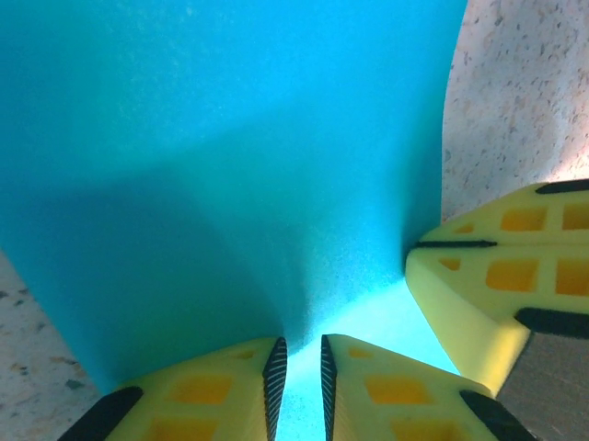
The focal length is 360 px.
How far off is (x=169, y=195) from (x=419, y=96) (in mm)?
62

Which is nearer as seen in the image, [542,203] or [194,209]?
[194,209]

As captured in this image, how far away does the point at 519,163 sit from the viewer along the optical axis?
125 mm

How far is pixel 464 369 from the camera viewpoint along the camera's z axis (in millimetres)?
90

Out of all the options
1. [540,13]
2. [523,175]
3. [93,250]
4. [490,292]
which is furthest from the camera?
[523,175]

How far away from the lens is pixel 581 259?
7.4 centimetres

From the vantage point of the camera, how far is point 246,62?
0.198 feet

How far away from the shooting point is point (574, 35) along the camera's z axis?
114 millimetres

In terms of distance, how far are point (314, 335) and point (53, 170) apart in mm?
72

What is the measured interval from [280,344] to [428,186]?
0.193 feet

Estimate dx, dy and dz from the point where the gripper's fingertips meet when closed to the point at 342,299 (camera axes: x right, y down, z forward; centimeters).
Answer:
(1.2, -1.2, 0.5)

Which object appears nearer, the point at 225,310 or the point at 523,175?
the point at 225,310

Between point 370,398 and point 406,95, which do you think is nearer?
point 370,398

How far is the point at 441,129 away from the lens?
0.312 ft

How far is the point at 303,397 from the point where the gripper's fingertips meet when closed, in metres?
0.021

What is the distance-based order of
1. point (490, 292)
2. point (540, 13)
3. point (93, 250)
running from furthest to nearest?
point (540, 13), point (490, 292), point (93, 250)

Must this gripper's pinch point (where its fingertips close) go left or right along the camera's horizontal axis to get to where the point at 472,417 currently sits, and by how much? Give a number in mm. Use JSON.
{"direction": "right", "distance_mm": 27}

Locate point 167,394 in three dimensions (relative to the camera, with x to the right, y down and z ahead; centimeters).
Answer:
(-2.2, 3.1, 6.2)

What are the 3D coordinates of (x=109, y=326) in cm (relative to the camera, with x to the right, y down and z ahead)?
(-3.3, 1.9, 6.4)

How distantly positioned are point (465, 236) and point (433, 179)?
0.018 m

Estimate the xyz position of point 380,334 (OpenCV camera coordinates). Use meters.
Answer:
(0.028, 0.037, 0.114)

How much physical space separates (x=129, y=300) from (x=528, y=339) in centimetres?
7.6

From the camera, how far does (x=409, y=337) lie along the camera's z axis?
0.410ft

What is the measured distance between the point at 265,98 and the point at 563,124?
126 mm

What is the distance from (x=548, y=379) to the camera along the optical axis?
7.1 cm

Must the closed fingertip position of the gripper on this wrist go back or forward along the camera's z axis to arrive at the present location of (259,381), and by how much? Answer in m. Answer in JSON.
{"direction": "back", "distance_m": 0.026}

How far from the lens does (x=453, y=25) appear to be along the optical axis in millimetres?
84
